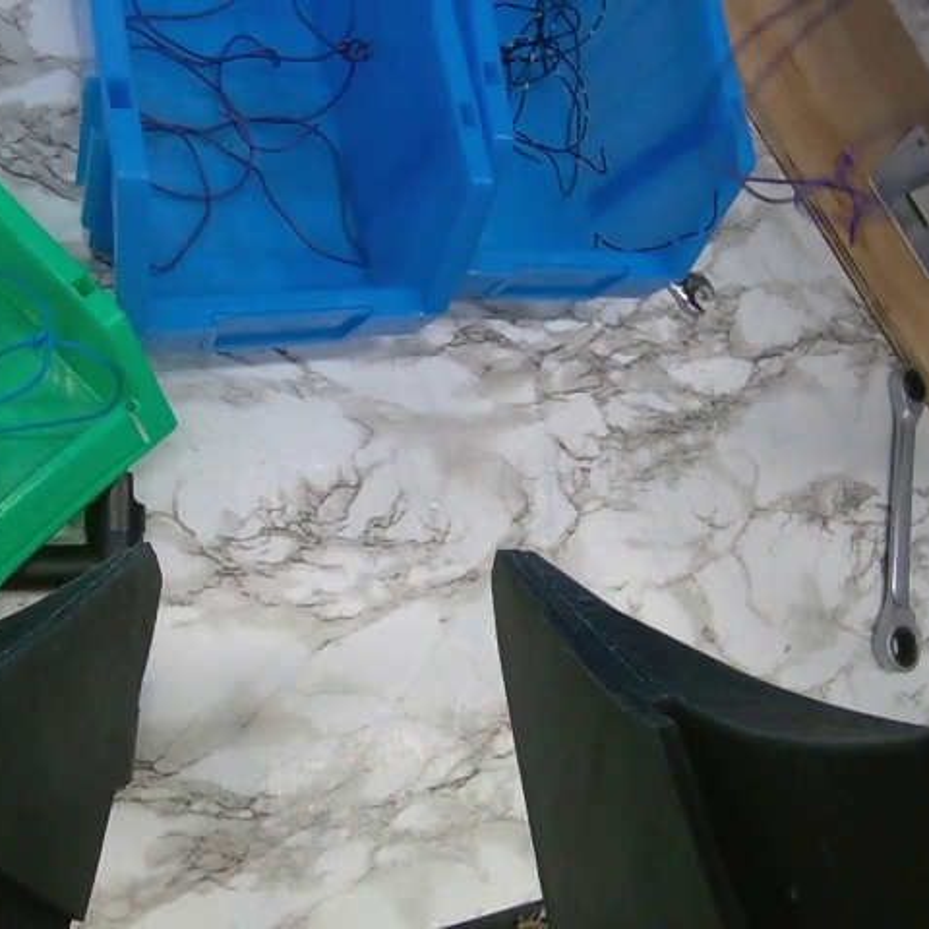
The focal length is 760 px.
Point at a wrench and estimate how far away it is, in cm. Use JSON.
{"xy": [899, 525], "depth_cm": 54.4}
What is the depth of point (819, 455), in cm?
53.2
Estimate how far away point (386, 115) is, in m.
0.362
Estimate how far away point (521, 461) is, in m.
0.431
